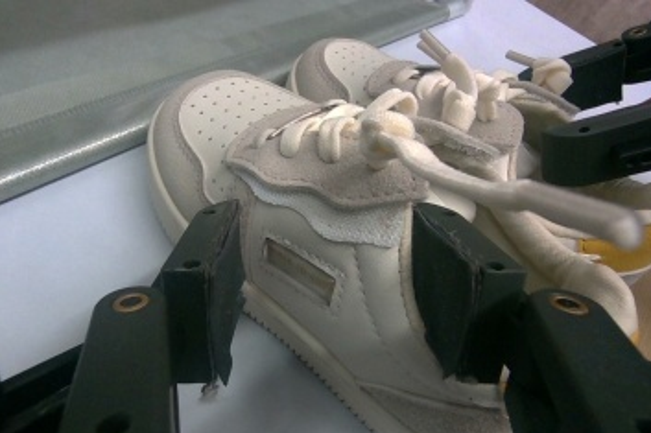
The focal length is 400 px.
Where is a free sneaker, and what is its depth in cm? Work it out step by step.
Pixel: (327, 166)
Endpoints: (301, 354), (425, 123)
Apparent size = √((425 − 301)² + (354 − 123)²) = 262 px
Real size ≈ 7.6 cm
Depth = focal length × real size / apparent size = 400 × 7.6 / 262 = 11.6 cm
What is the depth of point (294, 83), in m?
0.187
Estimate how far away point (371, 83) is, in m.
0.170
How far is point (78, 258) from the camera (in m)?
0.134
